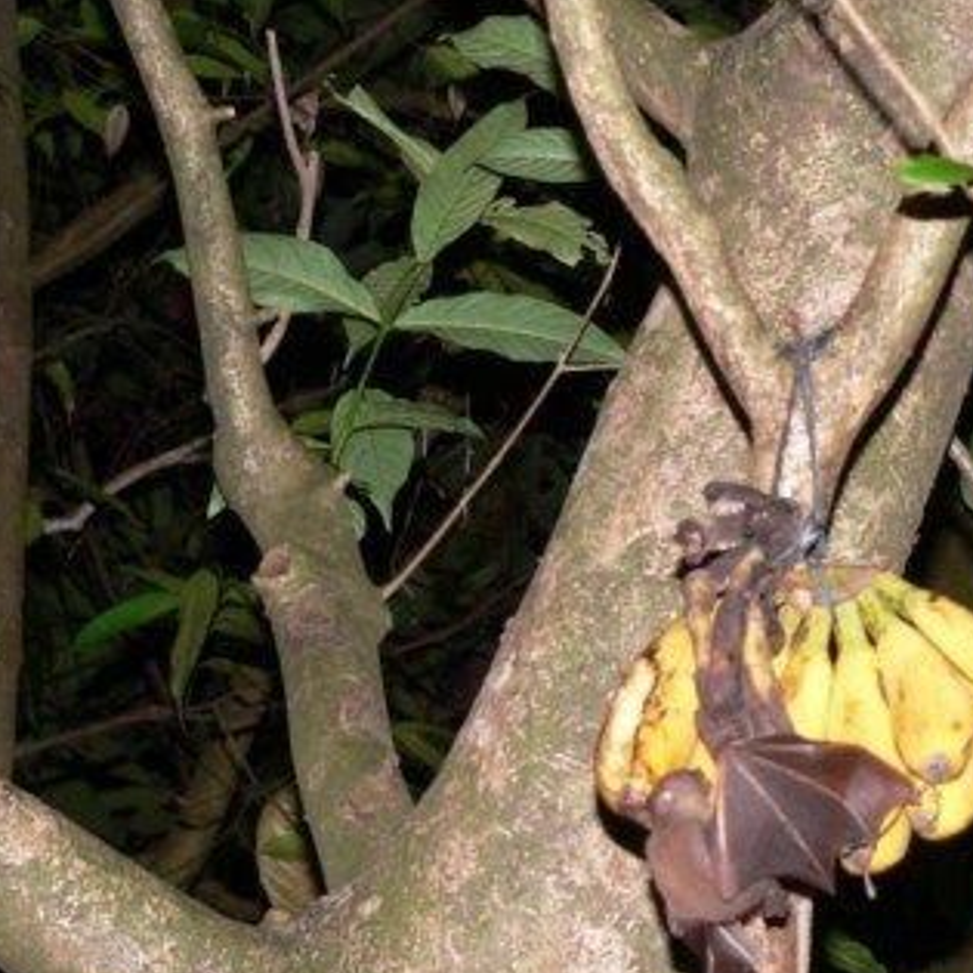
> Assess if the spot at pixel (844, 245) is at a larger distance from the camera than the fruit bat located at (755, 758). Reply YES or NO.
YES
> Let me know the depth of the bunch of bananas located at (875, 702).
~4.9 feet
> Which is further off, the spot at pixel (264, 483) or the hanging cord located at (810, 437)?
The spot at pixel (264, 483)
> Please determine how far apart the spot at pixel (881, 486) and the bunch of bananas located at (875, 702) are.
~0.8 feet
